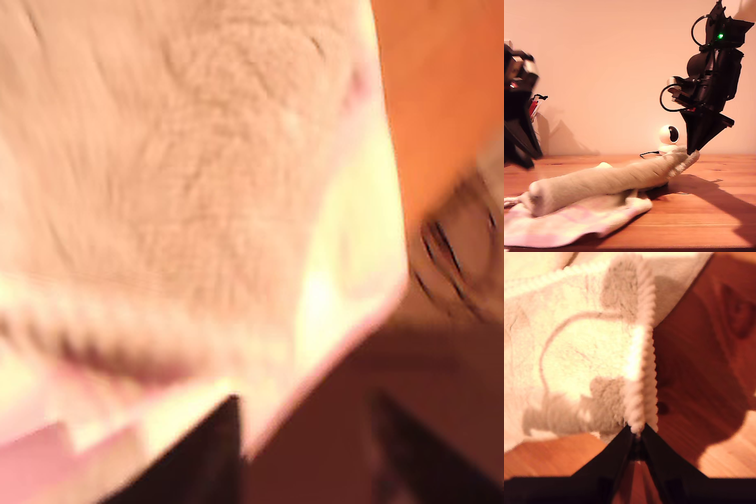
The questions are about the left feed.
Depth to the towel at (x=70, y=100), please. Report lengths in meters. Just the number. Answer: 0.190
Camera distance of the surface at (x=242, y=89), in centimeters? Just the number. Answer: 21.8
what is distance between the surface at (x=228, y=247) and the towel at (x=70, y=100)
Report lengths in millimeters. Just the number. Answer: 59
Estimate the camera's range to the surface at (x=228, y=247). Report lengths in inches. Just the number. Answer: 8.5
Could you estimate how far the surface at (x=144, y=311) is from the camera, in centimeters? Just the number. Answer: 20.1
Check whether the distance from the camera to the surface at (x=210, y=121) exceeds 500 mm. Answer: No.
